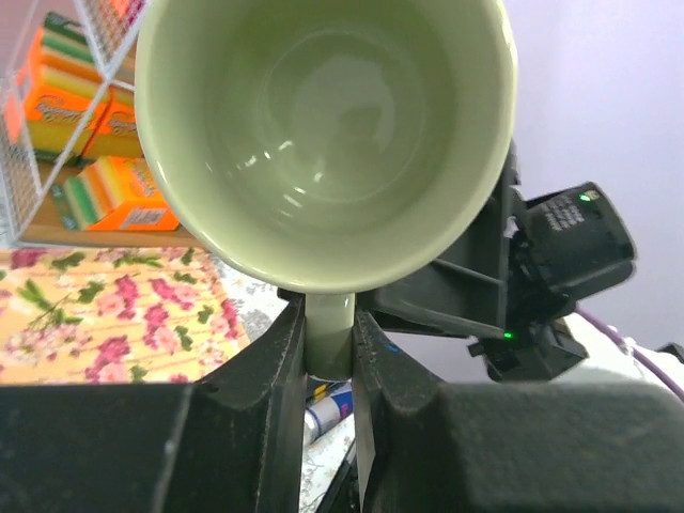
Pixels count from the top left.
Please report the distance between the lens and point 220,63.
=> 125 millimeters
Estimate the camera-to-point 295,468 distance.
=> 86 millimeters
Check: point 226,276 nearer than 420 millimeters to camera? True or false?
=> false
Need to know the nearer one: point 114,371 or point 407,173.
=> point 407,173
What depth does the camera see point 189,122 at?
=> 121 millimeters
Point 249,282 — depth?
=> 696 millimeters
